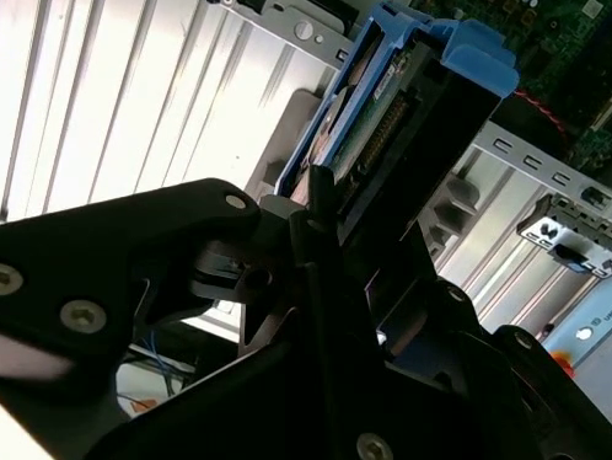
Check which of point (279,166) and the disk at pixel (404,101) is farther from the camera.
The farther one is point (279,166).
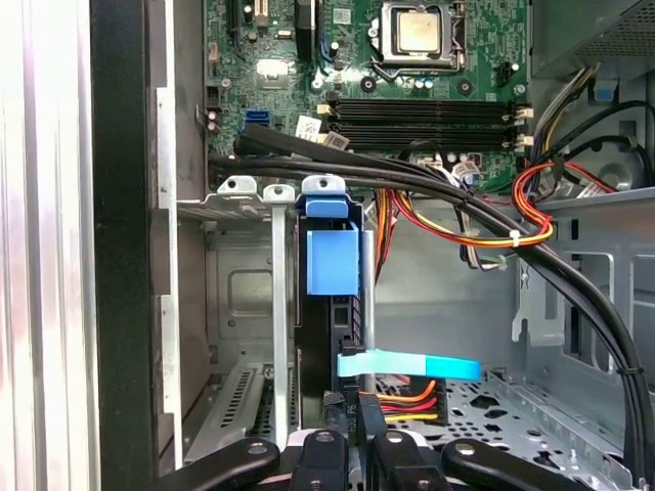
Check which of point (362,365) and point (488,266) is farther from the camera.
The farther one is point (488,266).
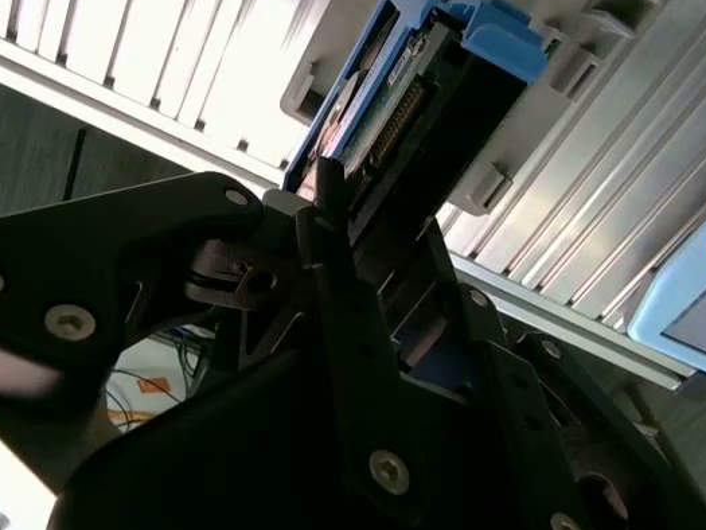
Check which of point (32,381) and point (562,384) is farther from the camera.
The farther one is point (562,384).
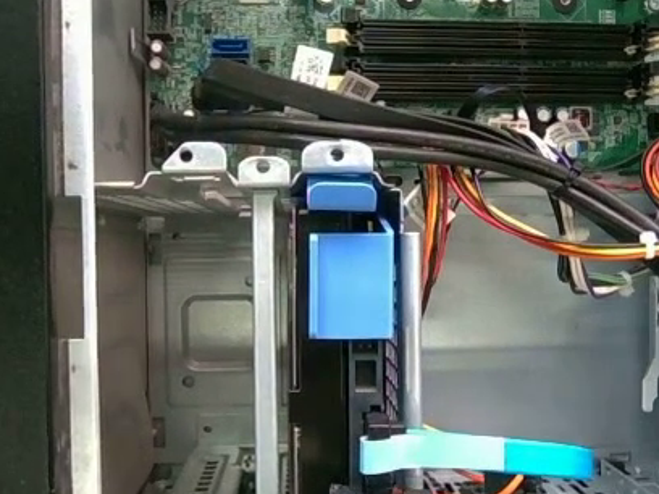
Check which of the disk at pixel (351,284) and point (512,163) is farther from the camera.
The farther one is point (512,163).
